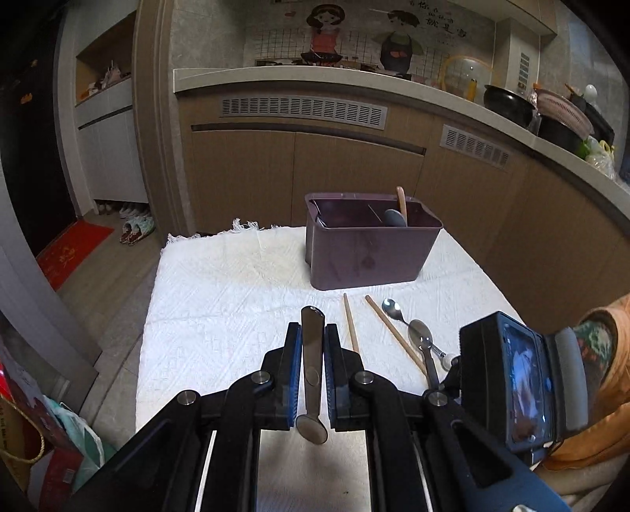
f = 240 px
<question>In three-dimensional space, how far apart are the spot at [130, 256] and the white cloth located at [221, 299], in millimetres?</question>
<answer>Best guess: 1208 mm.</answer>
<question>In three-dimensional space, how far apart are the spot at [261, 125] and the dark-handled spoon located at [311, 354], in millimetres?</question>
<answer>Best guess: 847 mm.</answer>
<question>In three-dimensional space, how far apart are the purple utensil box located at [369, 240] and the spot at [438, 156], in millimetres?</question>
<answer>Best guess: 621 mm.</answer>
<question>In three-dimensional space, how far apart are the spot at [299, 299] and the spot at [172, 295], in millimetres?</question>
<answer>Best guess: 185 mm.</answer>
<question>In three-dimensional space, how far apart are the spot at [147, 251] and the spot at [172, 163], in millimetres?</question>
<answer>Best guess: 582 mm.</answer>
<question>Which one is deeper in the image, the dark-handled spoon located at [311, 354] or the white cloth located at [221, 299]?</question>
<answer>The white cloth lies farther out.</answer>
